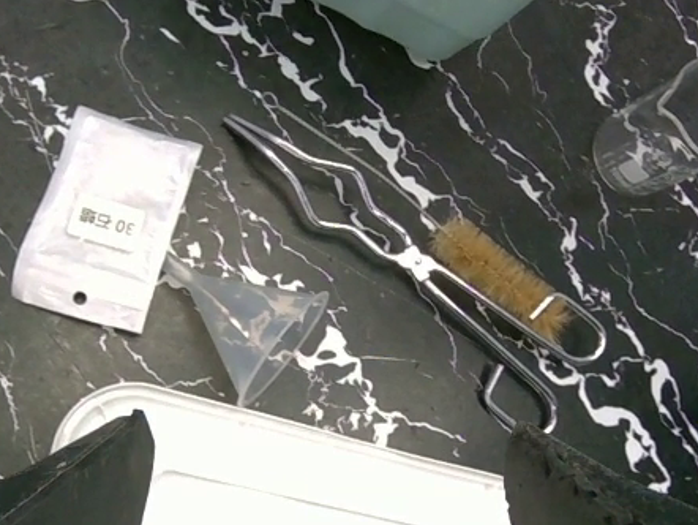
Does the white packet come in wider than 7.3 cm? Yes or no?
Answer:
no
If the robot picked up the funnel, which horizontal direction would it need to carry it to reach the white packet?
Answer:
left
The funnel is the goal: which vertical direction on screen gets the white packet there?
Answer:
down
